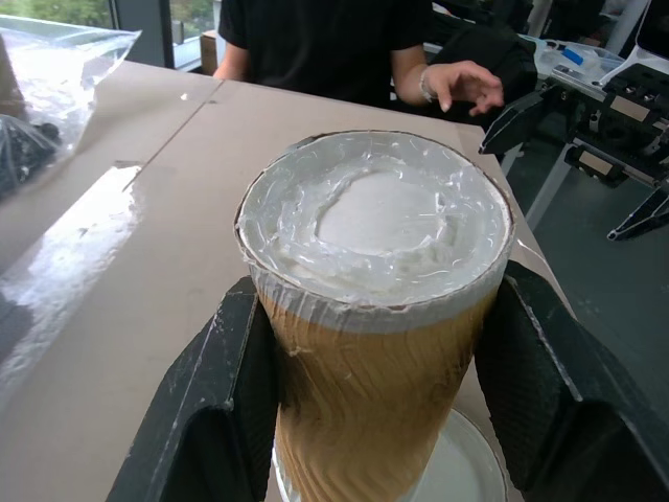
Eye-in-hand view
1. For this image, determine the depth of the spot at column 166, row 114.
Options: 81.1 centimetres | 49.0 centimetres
49.0 centimetres
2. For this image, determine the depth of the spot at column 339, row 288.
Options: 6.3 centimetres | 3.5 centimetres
6.3 centimetres
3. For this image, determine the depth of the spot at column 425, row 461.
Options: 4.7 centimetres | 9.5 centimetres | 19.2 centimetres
9.5 centimetres
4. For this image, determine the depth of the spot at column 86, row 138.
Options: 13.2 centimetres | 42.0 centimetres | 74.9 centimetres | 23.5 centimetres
42.0 centimetres
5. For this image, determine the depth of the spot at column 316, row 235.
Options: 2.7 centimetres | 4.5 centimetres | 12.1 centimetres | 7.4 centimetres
7.4 centimetres
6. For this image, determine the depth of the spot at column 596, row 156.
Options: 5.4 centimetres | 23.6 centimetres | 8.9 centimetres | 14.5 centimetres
23.6 centimetres
